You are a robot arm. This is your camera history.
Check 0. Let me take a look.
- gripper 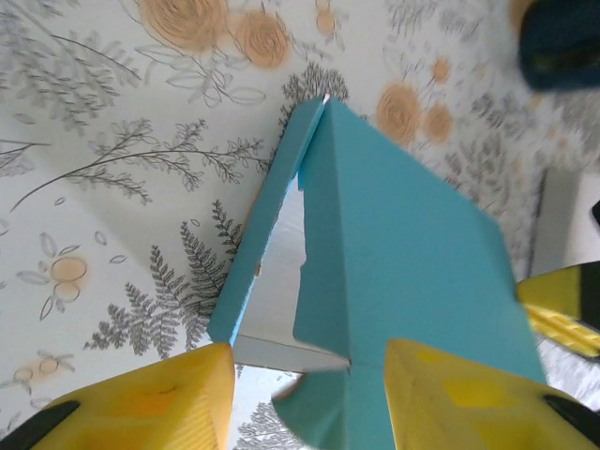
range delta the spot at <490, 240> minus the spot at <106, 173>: 4.1 inches
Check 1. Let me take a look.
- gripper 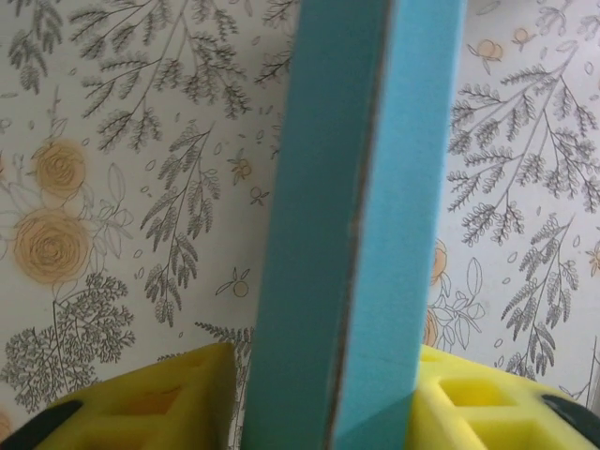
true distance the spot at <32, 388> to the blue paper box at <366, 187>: 8.8 inches
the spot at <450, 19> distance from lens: 2.8 inches
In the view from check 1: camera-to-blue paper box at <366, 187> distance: 2.7 inches
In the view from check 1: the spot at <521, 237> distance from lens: 7.8 inches
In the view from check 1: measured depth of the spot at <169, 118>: 7.6 inches
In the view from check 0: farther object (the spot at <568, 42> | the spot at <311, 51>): the spot at <568, 42>
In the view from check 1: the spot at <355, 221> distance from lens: 2.7 inches
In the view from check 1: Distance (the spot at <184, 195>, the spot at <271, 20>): 4.1 inches
